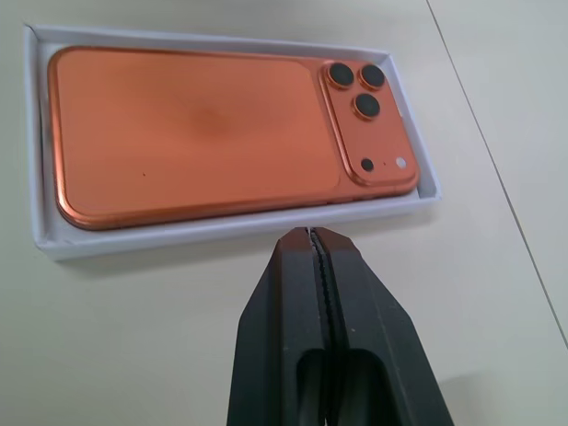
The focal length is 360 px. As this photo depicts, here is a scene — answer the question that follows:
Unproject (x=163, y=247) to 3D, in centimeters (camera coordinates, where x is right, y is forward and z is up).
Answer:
(-5.1, 15.3, -1.4)

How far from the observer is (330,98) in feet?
0.642

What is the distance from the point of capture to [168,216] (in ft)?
0.481

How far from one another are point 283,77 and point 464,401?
0.185 m

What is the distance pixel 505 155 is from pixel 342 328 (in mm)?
248

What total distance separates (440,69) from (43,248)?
0.268 m

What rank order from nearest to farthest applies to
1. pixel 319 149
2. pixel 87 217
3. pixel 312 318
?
pixel 312 318
pixel 87 217
pixel 319 149

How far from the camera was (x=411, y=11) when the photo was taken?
0.907 feet

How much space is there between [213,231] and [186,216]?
0.014m

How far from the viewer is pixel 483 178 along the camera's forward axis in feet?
0.775

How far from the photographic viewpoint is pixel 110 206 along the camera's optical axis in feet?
0.451

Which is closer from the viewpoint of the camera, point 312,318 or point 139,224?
point 312,318

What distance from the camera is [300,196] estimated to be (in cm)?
17.2

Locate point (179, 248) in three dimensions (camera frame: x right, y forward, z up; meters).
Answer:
(-0.045, 0.155, -0.015)

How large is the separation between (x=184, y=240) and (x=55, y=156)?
0.193ft

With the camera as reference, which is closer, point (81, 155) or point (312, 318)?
point (312, 318)

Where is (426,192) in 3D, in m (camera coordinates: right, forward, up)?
(0.083, 0.212, 0.012)

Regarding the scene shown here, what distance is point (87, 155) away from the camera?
0.140 metres

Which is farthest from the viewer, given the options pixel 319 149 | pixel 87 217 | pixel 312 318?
pixel 319 149

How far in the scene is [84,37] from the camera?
0.540ft

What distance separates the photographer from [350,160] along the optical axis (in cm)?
18.5

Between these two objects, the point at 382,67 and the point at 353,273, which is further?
the point at 382,67

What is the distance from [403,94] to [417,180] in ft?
0.194
